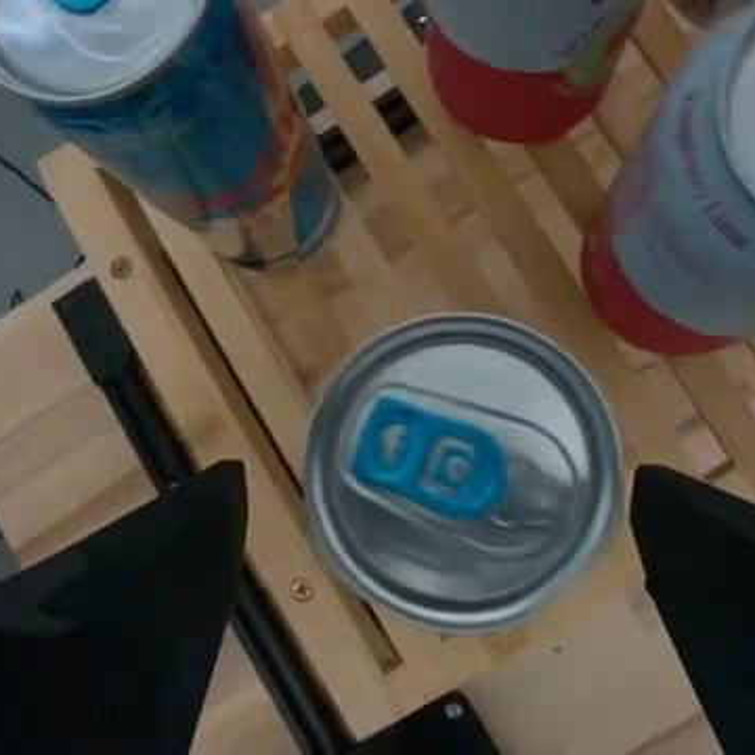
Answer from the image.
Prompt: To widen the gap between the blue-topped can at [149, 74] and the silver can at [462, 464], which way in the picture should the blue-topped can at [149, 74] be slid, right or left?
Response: left

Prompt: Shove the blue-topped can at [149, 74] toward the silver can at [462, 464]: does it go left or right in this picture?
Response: right

